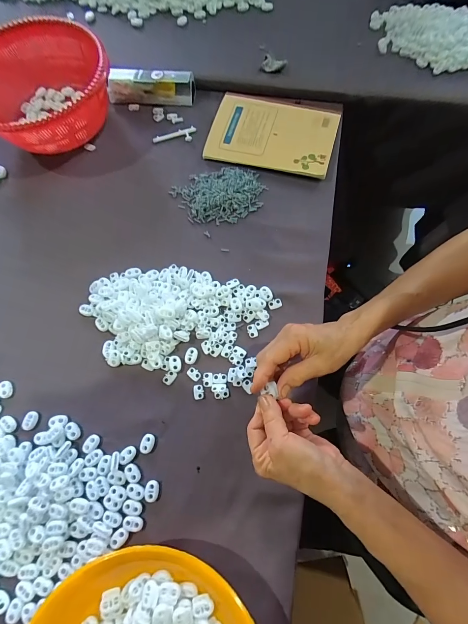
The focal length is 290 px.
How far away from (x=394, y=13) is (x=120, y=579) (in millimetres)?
992

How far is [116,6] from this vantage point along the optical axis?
67.3cm

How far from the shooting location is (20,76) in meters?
0.599

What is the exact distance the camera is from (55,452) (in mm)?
372

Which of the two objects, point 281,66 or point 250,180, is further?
point 281,66

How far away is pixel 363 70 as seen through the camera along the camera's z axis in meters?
0.567

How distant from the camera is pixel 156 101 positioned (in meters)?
0.576

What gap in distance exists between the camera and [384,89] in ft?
1.779

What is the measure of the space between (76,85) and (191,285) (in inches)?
18.53

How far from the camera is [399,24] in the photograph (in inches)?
21.63

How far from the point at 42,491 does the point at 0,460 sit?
0.225ft

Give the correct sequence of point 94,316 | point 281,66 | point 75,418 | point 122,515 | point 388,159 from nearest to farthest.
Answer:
point 122,515, point 75,418, point 94,316, point 281,66, point 388,159

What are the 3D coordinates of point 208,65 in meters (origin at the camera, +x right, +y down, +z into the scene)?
(-0.051, -0.558, 0.707)

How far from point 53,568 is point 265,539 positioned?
0.236 m

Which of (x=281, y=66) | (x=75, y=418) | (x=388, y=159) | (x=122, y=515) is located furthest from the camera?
(x=388, y=159)

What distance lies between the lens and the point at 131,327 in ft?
1.325

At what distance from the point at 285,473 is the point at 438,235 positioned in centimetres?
82.0

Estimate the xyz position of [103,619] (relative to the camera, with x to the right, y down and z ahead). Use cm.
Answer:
(-13.3, 32.1, 30.1)

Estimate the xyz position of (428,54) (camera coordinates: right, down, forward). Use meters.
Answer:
(0.356, -0.463, 0.518)

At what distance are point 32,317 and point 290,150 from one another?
0.469 m

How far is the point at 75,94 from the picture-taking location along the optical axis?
598mm

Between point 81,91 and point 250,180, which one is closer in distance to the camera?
point 250,180

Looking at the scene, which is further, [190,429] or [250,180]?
[250,180]
